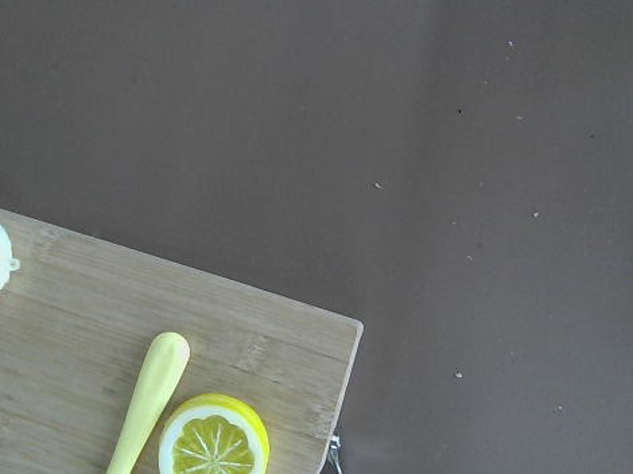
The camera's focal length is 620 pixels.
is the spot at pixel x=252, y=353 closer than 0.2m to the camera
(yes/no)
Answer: No.
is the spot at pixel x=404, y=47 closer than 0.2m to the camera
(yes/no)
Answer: No.
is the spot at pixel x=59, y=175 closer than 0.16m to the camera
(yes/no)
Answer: No.
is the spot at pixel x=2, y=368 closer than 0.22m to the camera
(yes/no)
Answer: No.
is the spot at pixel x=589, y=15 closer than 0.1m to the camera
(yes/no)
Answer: No.
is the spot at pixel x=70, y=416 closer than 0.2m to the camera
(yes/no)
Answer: No.
